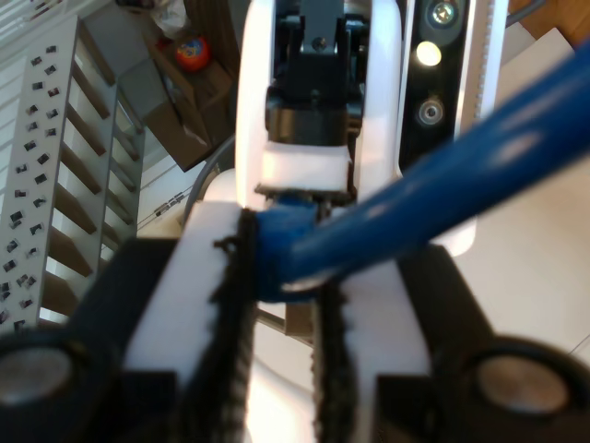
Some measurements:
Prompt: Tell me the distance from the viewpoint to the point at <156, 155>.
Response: 490.7 centimetres

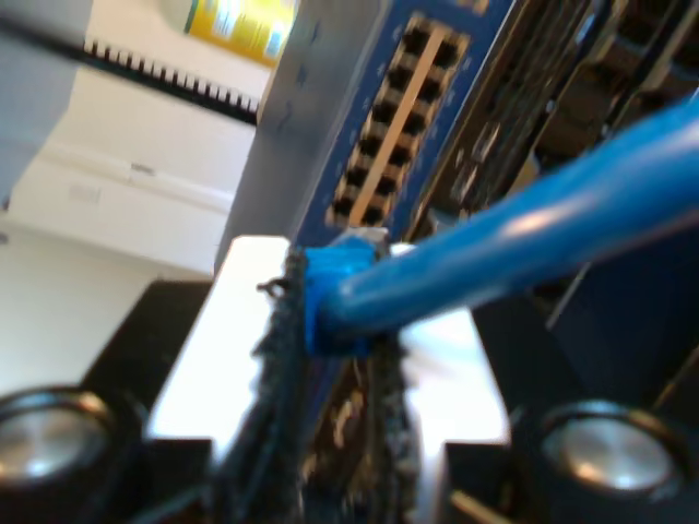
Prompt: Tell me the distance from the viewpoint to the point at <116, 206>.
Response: 293.9 centimetres

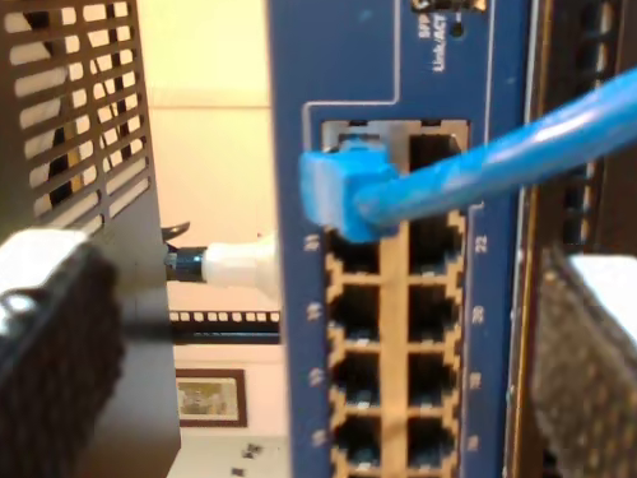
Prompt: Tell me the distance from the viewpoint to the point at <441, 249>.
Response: 14.6 centimetres

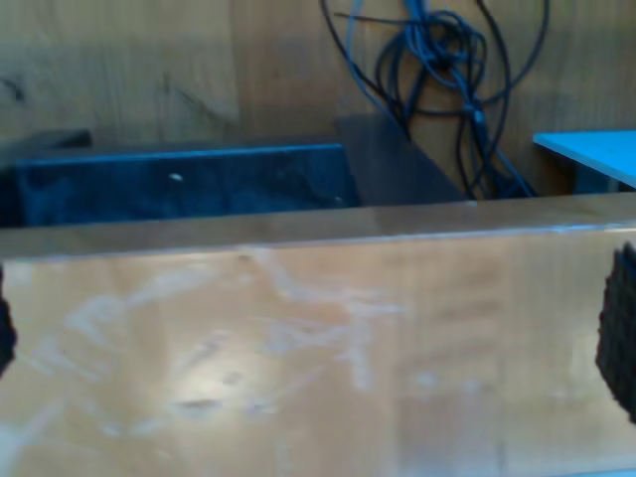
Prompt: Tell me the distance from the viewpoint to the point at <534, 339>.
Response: 22.7 centimetres

